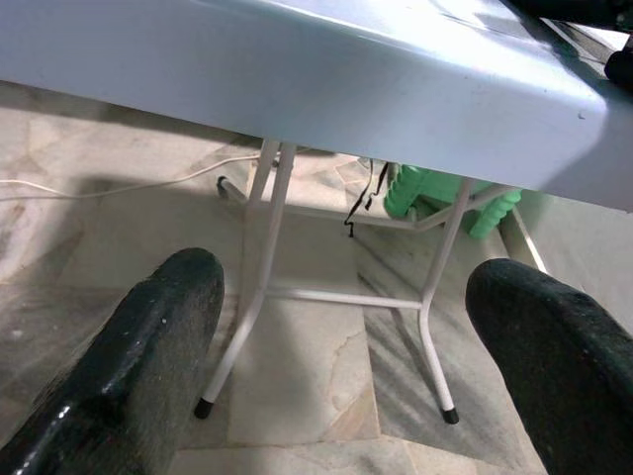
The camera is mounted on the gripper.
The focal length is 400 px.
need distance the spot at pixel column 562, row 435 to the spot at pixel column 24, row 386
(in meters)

0.908 m

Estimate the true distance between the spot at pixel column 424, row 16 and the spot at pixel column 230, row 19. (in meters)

0.071 m

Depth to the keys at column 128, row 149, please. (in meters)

Keys not found

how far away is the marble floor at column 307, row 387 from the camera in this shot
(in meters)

0.836 m

